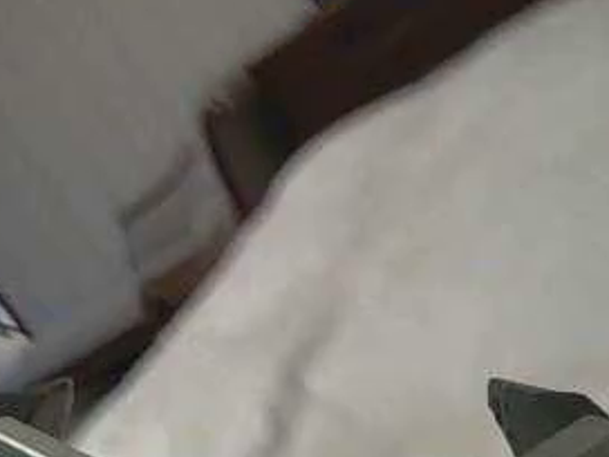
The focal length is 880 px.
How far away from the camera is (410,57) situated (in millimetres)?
3127

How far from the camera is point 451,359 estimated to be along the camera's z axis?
0.55 meters

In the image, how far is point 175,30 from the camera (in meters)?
3.85

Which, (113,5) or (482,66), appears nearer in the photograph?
(482,66)

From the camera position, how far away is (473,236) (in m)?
0.69

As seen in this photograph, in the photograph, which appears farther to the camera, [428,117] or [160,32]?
[160,32]

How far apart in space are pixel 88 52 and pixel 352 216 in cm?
326.6

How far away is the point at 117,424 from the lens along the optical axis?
2.824 feet

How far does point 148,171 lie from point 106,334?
88.3cm

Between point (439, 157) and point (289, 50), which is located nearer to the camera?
point (439, 157)

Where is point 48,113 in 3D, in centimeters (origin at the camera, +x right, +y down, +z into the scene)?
(-124.5, -56.0, 416.5)

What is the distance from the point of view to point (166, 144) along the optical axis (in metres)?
4.07

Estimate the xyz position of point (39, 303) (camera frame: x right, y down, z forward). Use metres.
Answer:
(-1.415, 0.399, 4.605)

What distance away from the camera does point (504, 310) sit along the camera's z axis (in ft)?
1.83

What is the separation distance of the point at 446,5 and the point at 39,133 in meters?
2.17

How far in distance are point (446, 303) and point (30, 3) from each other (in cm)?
378.6

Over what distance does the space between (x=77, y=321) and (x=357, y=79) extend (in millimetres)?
1629

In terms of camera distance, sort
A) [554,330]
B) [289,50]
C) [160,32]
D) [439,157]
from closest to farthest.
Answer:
[554,330] → [439,157] → [289,50] → [160,32]

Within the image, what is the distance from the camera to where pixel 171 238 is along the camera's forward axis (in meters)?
4.13

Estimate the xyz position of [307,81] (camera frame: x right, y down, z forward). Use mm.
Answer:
(8, -546, 3258)

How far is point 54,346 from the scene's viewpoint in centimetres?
379.4

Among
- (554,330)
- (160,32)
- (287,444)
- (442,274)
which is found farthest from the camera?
(160,32)

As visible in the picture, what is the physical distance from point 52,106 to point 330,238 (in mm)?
3465
